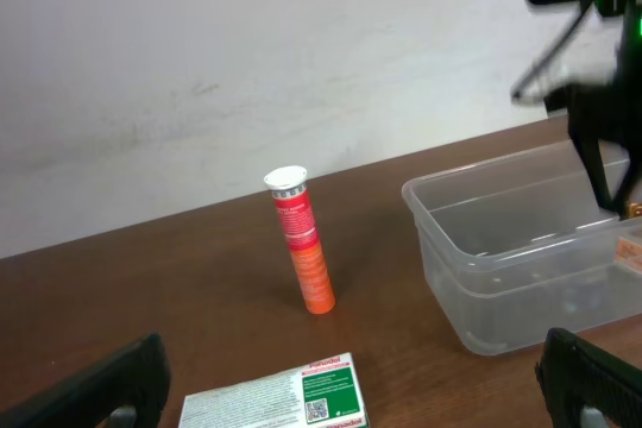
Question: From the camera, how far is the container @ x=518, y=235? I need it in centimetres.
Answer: 39.1

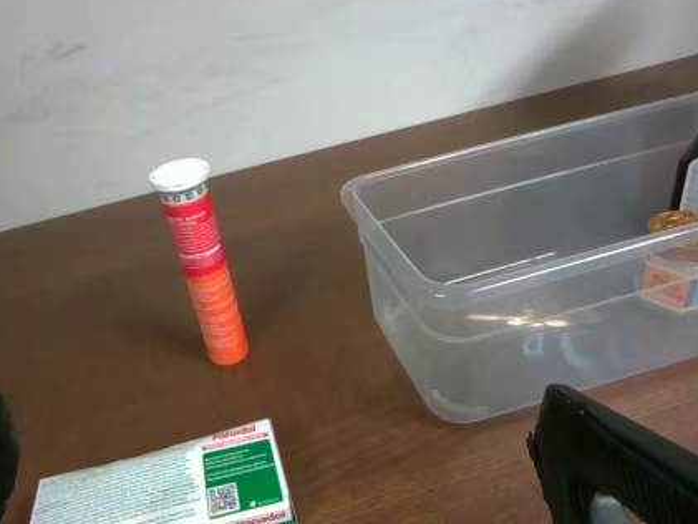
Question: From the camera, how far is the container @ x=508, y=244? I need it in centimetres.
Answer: 38.6

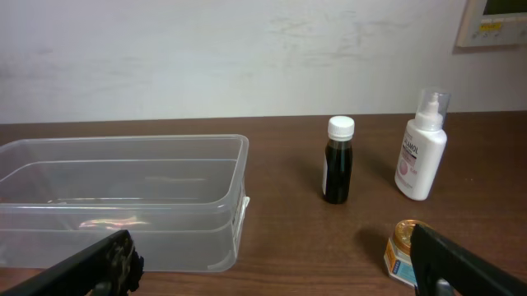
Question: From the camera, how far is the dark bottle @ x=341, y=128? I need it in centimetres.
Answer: 30.8

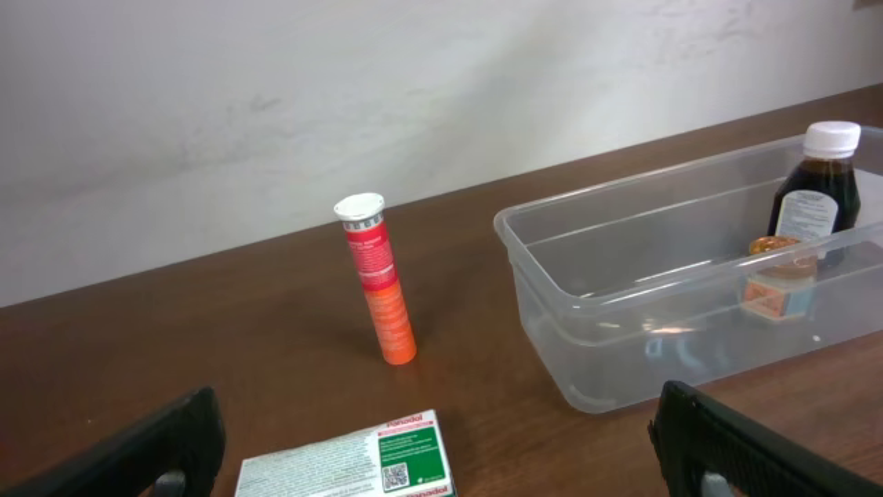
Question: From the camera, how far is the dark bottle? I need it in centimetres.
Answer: 34.5

